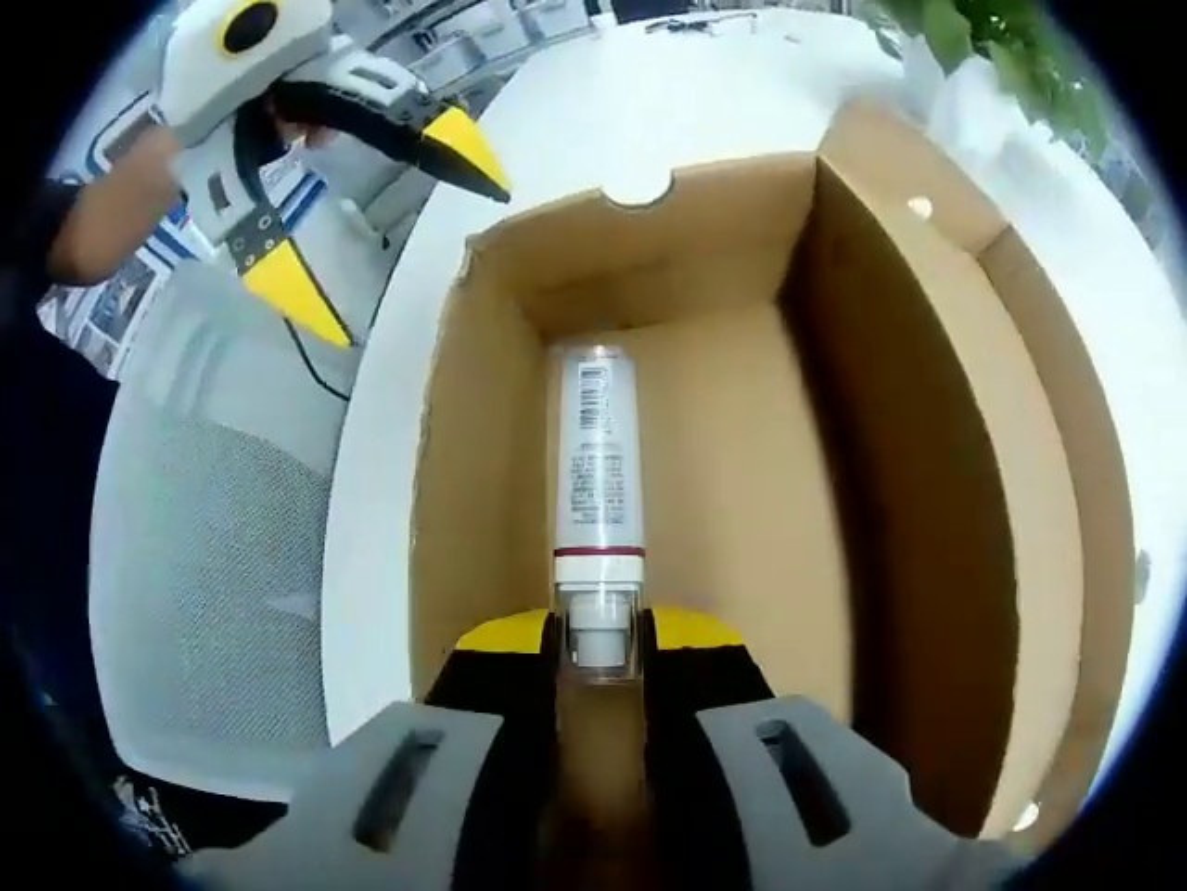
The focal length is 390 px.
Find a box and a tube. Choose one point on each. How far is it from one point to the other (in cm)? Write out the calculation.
Box: at (883, 474), depth ≈ 12.0 cm
Tube: at (599, 552), depth ≈ 11.7 cm
Gap across the image ≈ 11.1 cm
Depth gap = 12.0 − 11.7 = 0.3 cm
Straight-line distance = √(gap across the image² + depth gap²) = √(11.1² + 0.3²) = 11.1 cm
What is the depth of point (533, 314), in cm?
19.1
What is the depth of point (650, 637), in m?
0.094
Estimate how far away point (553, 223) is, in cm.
14.3
